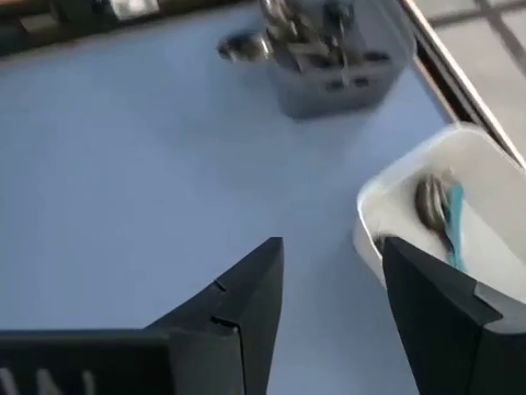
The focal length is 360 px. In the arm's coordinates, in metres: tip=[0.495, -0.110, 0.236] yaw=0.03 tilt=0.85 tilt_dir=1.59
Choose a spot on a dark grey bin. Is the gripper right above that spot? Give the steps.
Dark grey bin: pixel (326, 49)
Going straight down, the gripper lands at: (319, 341)
Error right in the image: about 0.009 m
Error up in the image: about 0.319 m
Image right, in the arm's axes = (cos(yaw), sin(yaw)) = (cos(0.03), sin(0.03)) = (1.000, 0.030)
Image up, in the arm's axes = (-sin(yaw), cos(yaw)) = (-0.030, 1.000)
Move = error right * image right + error up * image up = 0.009 * (1.000, 0.030) + 0.319 * (-0.030, 1.000) = (-0.001, 0.319) m
Target = tip + move = (0.495, -0.110) + (-0.001, 0.319) = (0.494, 0.209) m
Distance to move = sqrt((-0.001)^2 + 0.319^2) = 0.319 m
Lined up (within 0.02 m)? 0.319 >= 0.02, so no
